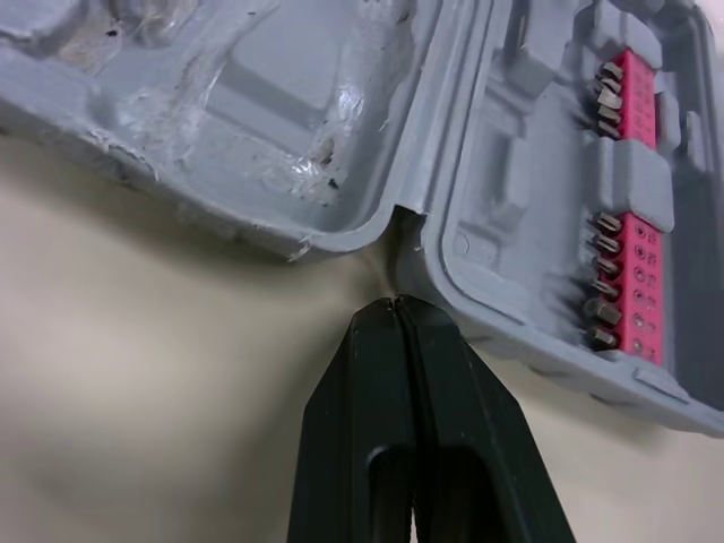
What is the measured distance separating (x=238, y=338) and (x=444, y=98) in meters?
0.079

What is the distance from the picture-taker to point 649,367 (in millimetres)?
120

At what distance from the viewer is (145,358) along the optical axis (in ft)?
0.294

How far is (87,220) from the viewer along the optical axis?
0.299 feet

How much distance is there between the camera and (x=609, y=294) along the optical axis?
13.0cm

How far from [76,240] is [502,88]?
0.409 feet

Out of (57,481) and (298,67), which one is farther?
(298,67)

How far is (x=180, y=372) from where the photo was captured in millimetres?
91

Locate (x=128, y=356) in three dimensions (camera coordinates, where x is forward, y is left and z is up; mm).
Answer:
(89, 46, -17)

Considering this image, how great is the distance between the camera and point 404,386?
64 millimetres

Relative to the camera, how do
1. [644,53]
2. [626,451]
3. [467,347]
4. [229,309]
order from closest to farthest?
[467,347] < [229,309] < [626,451] < [644,53]

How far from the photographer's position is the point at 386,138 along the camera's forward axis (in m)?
0.110

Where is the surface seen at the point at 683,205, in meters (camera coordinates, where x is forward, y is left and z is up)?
(0.160, -0.119, 0.024)

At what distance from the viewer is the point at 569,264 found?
0.134 metres

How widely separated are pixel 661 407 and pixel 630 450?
1.9 centimetres

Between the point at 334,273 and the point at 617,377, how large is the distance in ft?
0.258

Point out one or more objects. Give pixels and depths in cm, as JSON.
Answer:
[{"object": "pink bit holder", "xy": [630, 226], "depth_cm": 13.7}]

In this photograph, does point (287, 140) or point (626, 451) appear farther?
point (626, 451)
